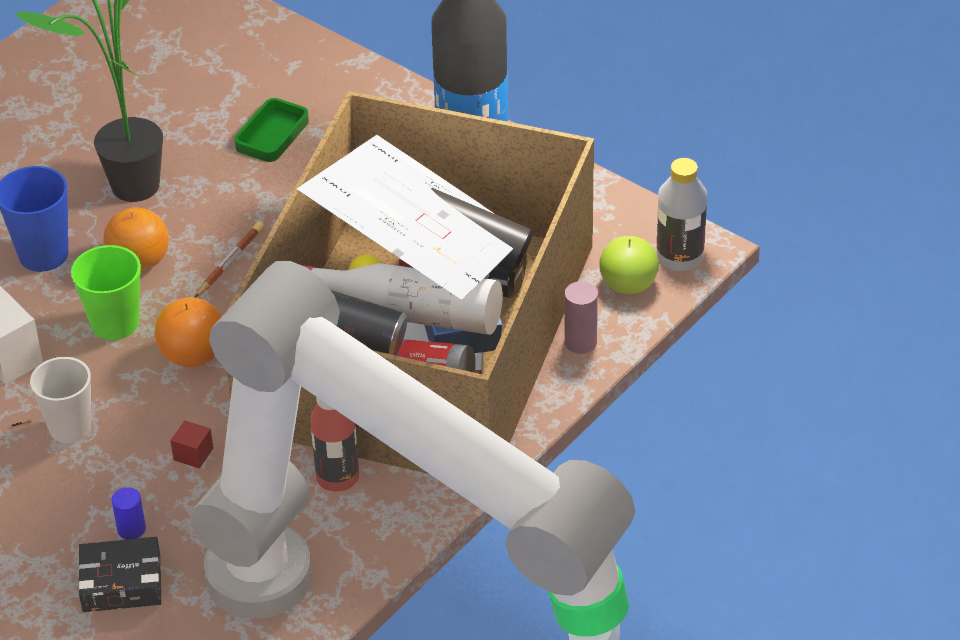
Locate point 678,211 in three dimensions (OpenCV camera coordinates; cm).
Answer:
(22.9, -12.5, 294.3)

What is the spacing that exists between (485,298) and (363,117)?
35.5 centimetres

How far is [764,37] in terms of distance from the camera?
4.74 meters

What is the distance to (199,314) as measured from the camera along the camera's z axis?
2871 millimetres

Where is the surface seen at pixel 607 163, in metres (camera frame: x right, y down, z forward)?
(0.225, -0.276, 4.499)

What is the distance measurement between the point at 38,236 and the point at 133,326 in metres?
0.16

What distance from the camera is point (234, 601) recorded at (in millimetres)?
2633

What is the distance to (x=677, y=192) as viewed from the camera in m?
2.94

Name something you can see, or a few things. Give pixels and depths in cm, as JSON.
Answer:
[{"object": "cylinder", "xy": [581, 317], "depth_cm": 287.4}, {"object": "tray", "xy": [271, 129], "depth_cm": 320.0}]

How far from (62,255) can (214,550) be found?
22.47 inches

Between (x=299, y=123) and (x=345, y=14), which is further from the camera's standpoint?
(x=345, y=14)

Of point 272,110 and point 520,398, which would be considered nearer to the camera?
point 520,398

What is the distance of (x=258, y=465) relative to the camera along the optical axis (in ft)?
8.19

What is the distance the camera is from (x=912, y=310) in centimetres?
422.4

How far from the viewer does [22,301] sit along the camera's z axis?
9.824ft

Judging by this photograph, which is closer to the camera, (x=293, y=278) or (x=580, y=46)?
(x=293, y=278)

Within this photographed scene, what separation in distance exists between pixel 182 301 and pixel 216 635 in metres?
0.43

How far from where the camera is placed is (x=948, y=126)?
179.19 inches
